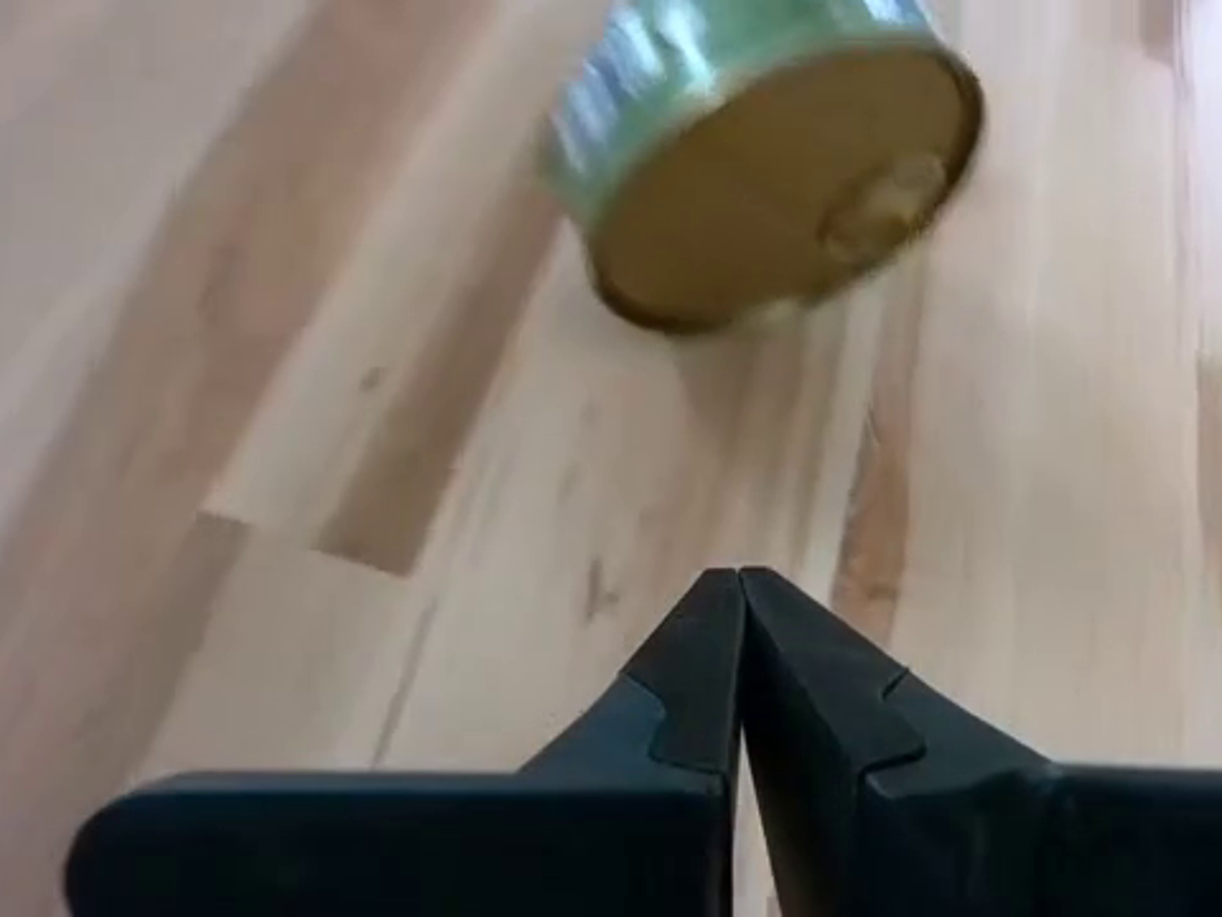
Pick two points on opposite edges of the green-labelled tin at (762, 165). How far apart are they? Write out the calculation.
Physical size ≈ 9.4 cm
Edges: (546, 165), (966, 165)
Size in pixels = 966 − 546 = 420 px
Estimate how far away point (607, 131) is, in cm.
16.0
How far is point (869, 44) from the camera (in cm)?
15.0
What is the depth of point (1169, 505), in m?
0.216
